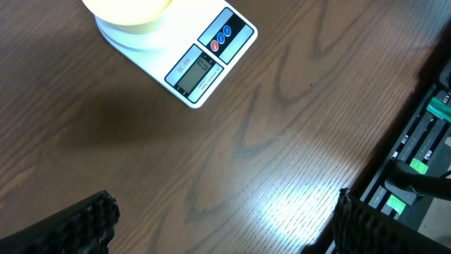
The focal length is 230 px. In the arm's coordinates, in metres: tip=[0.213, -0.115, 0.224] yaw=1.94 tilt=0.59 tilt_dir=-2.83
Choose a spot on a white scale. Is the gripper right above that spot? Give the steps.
White scale: pixel (188, 53)
Spot straight below the gripper: (220, 173)
Error right in the image ≈ -0.048 m
Error up in the image ≈ 0.165 m
Image right, in the arm's axes = (cos(yaw), sin(yaw)) = (cos(1.94), sin(1.94)) = (-0.361, 0.933)
Image up, in the arm's axes = (-sin(yaw), cos(yaw)) = (-0.933, -0.361)
Move = error right × image right + error up × image up = -0.048 × (-0.361, 0.933) + 0.165 × (-0.933, -0.361) = (-0.137, -0.104) m
New position = tip + move = (0.213, -0.115) + (-0.137, -0.104) = (0.076, -0.219) m
Length of the move = √((-0.137)² + (-0.104)²) = 0.172 m
Lined up (within 0.02 m)? 0.172 ≥ 0.02, so no
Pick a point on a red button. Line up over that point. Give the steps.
Red button: pixel (215, 45)
Spot straight below the gripper: (220, 173)
Error right in the image ≈ -0.011 m
Error up in the image ≈ 0.180 m
Image right, in the arm's axes = (cos(yaw), sin(yaw)) = (cos(1.94), sin(1.94)) = (-0.361, 0.933)
Image up, in the arm's axes = (-sin(yaw), cos(yaw)) = (-0.933, -0.361)
Move = error right × image right + error up × image up = -0.011 × (-0.361, 0.933) + 0.180 × (-0.933, -0.361) = (-0.164, -0.075) m
New position = tip + move = (0.213, -0.115) + (-0.164, -0.075) = (0.049, -0.190) m
Length of the move = √((-0.164)² + (-0.075)²) = 0.180 m
Lined up before the move (within 0.02 m)? 0.180 ≥ 0.02, so no
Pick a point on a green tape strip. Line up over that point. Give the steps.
Green tape strip: pixel (395, 203)
Spot straight below the gripper: (220, 173)
Error right in the image ≈ 0.249 m
Error up in the image ≈ -0.041 m
Image right, in the arm's axes = (cos(yaw), sin(yaw)) = (cos(1.94), sin(1.94)) = (-0.361, 0.933)
Image up, in the arm's axes = (-sin(yaw), cos(yaw)) = (-0.933, -0.361)
Move = error right × image right + error up × image up = 0.249 × (-0.361, 0.933) + (-0.041) × (-0.933, -0.361) = (-0.052, 0.247) m
New position = tip + move = (0.213, -0.115) + (-0.052, 0.247) = (0.161, 0.132) m
Length of the move = √((-0.052)² + 0.247²) = 0.252 m
Lined up before the move (within 0.02 m)? 0.252 ≥ 0.02, so no
